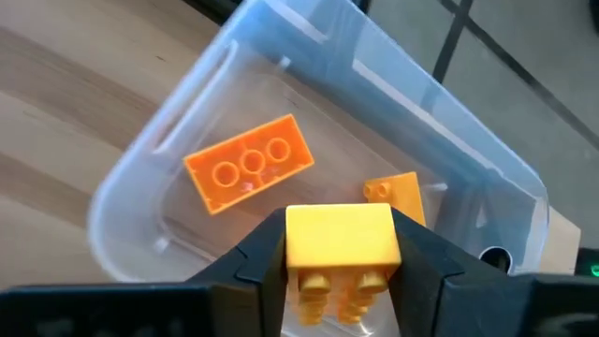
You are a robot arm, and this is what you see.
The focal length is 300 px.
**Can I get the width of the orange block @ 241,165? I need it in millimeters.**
33 mm.

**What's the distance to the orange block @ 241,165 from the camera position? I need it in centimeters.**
16.4 cm.

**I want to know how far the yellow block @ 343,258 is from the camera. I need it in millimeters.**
85 mm.

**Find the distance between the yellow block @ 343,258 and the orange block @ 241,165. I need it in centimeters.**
9.5 cm.

